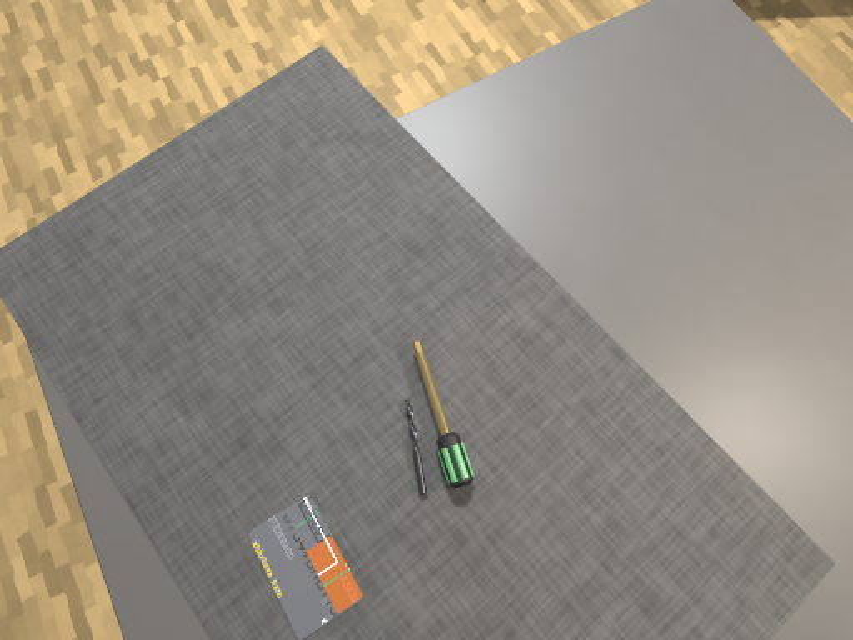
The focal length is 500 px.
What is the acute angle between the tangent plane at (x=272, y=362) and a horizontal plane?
0°

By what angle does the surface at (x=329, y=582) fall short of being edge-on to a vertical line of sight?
90°

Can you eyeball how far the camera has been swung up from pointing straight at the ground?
18°

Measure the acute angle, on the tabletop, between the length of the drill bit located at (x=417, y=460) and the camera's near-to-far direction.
9°

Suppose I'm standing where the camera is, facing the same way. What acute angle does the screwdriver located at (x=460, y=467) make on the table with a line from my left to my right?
72°

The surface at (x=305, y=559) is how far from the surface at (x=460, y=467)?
136mm

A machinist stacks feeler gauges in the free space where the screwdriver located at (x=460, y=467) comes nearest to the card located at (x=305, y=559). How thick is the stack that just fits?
96mm

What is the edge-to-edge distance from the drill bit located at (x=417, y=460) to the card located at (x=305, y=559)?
73mm

